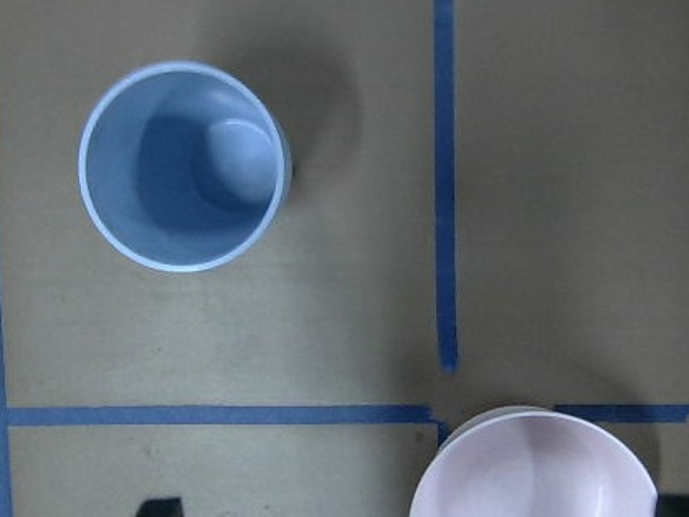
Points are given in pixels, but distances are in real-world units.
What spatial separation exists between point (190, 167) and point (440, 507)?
0.22 m

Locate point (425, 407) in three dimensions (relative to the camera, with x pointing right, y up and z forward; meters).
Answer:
(0.043, -0.078, 0.404)

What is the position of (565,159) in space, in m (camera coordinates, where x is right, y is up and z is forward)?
(0.112, 0.050, 0.381)

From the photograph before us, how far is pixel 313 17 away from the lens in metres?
0.38

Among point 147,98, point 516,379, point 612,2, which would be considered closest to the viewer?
point 147,98

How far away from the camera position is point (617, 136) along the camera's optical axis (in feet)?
1.24

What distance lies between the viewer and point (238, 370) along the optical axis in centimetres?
40.7

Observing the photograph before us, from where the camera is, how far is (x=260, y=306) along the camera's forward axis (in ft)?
1.32

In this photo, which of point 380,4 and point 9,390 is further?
point 9,390

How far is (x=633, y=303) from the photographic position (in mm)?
389

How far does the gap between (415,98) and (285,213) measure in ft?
0.29

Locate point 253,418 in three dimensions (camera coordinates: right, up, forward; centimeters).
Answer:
(-4.8, -8.4, 40.9)

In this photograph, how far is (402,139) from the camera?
0.39 m

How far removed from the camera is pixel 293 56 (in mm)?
382

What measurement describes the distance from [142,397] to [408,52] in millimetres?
227

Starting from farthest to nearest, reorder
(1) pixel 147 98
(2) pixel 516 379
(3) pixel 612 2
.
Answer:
(2) pixel 516 379 → (3) pixel 612 2 → (1) pixel 147 98

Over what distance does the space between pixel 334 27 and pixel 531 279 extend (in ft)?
0.53

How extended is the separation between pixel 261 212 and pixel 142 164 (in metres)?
0.07

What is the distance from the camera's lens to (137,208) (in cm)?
33.3

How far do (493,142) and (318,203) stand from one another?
94mm

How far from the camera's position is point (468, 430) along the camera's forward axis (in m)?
0.37

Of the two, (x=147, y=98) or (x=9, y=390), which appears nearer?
(x=147, y=98)

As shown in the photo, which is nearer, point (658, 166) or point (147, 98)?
point (147, 98)
